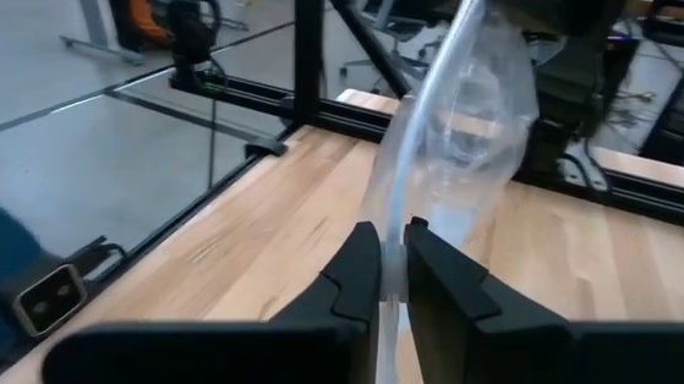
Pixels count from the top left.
**Question:** checking depth order, the spot at [115, 66] or the spot at [60, 303] nearer the camera? Reply in plain English.
**Answer:** The spot at [60, 303] is nearer the lens.

**Question:** Please compute the straight-line distance between the spot at [60, 303] and the spot at [519, 182]. A rough figure will do. Reply in plain English.
**Answer:** Roughly 55 cm in a straight line.

**Question:** How far would I have to move to get from the spot at [115, 66] to the spot at [315, 163] in a straight line? A rough figure will do. Reply in plain English.
**Answer:** They're about 267 cm apart.

**Question:** Is it the spot at [295, 125] or the spot at [169, 313] that's closer to the camera? Reply in plain English.
**Answer:** The spot at [169, 313] is closest.

**Question:** Give me the depth of the spot at [519, 182]. A rough figure will do. Reply in plain English.
**Answer:** Roughly 56 cm from the viewpoint.

